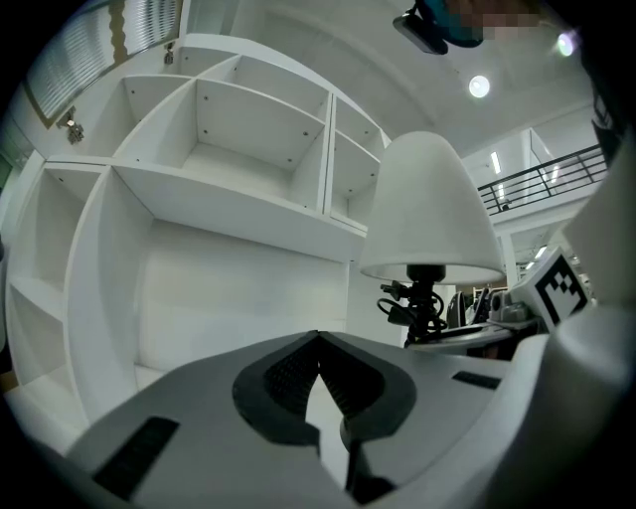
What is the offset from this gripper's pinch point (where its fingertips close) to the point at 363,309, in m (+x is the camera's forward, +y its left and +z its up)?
(0.408, -0.159, -0.144)

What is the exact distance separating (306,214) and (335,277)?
1.217ft

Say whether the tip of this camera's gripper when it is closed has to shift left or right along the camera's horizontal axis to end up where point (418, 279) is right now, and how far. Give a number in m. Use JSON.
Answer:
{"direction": "right", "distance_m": 0.112}

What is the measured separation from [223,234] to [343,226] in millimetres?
355

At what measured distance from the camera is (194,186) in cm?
19.3

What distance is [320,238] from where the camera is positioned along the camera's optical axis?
0.379 meters

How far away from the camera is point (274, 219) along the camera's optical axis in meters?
0.298

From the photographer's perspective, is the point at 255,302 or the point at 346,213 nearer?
the point at 255,302

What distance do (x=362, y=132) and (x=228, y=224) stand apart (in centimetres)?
75.0

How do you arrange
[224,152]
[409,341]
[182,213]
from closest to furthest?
[409,341]
[182,213]
[224,152]

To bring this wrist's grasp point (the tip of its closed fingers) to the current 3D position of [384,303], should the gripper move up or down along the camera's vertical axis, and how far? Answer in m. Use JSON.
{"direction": "down", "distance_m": 0.100}

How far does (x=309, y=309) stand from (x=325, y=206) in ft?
1.202

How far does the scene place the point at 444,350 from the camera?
9.6 centimetres

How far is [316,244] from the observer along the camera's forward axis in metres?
0.424

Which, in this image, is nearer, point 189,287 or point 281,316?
point 189,287

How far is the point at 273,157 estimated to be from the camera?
0.494 meters

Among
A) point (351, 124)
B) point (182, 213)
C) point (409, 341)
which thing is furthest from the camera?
point (351, 124)

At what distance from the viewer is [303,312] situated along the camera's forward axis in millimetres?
501

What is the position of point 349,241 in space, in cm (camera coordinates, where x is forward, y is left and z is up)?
(37.8, -8.2, 3.8)

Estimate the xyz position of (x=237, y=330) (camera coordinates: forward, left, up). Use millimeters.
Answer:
(385, 236, -221)

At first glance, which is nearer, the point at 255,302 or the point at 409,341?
the point at 409,341

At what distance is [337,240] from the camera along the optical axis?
0.382m

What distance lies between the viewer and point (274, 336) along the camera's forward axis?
0.436 meters

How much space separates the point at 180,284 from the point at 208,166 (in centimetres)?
39.2

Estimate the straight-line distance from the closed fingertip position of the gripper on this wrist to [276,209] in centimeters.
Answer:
21.9

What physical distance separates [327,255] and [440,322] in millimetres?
427

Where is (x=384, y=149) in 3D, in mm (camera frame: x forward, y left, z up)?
(539, -288, 460)
